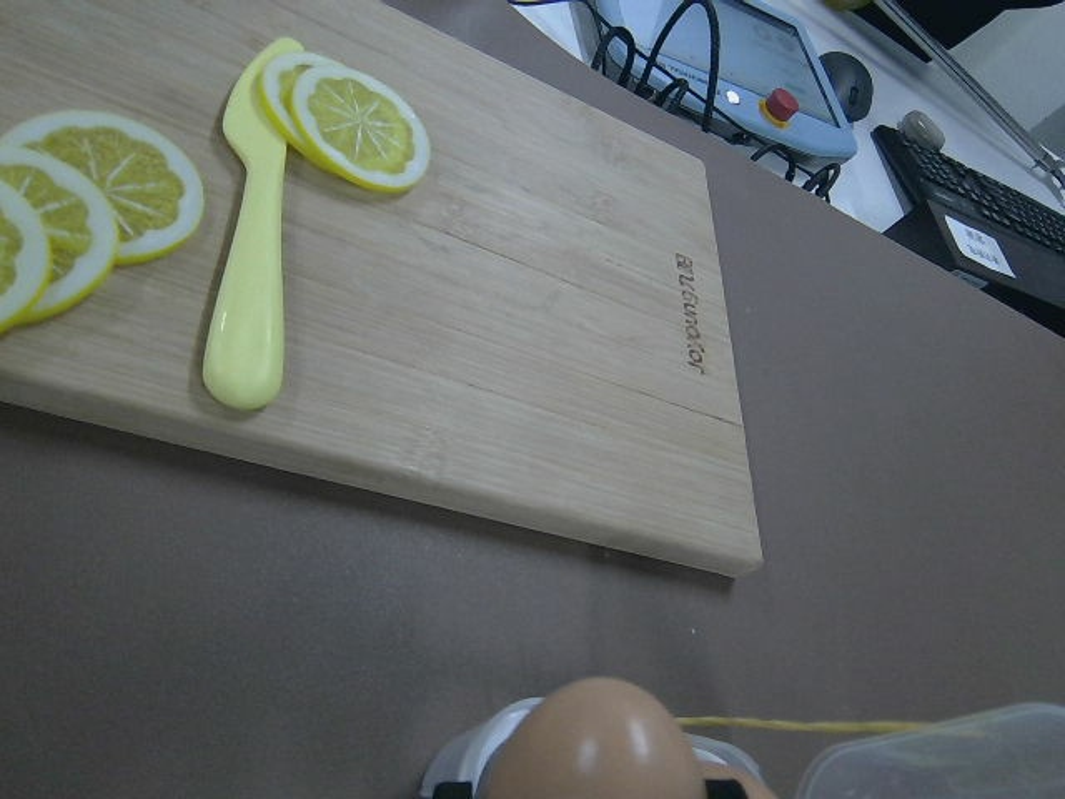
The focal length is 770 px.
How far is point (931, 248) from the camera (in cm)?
69.3
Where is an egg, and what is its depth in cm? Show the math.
Position in the image: (601, 739)
Opposite edges: (510, 738), (686, 738)
Span in the image = 686 - 510 = 176 px
Actual span ~ 3.7 cm
Distance from the camera = focal length * actual span / span in the image = 770 * 3.7 / 176 = 16.2 cm
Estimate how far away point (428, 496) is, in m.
0.25
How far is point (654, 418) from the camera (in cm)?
31.1
